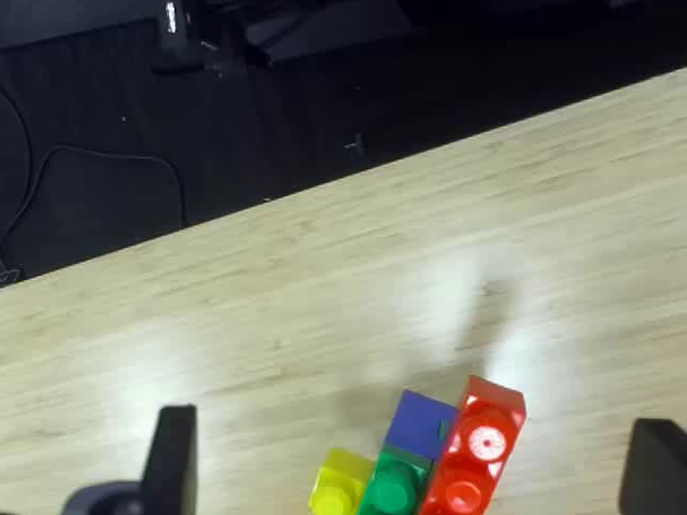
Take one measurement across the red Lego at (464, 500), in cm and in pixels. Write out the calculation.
Physical size ~ 3.2 cm
Opposite edges: (429, 487), (486, 509)
Apparent size = sqrt((486 - 429)**2 + (509 - 487)**2) = 61 px
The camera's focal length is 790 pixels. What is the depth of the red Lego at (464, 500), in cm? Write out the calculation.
Depth = focal length * physical size / apparent size = 790 * 3.2 / 61 = 41.4 cm
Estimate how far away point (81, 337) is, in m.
0.656
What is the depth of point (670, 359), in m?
0.539
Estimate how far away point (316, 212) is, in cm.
57.6
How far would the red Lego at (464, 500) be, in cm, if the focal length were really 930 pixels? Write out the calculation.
Depth = focal length * physical size / apparent size = 930 * 3.2 / 61 = 48.8 cm
